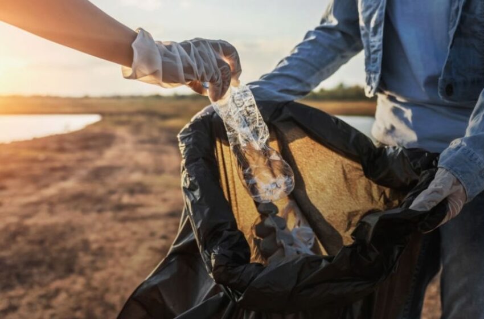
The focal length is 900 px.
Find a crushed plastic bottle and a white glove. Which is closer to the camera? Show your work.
Crushed plastic bottle: at (253, 147), depth ≈ 153.4 cm
White glove: at (185, 64), depth ≈ 138.5 cm
Comparison: 138.5 < 153.4
Answer: white glove
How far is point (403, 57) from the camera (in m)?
1.57
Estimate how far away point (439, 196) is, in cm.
134.6
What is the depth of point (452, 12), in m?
1.48
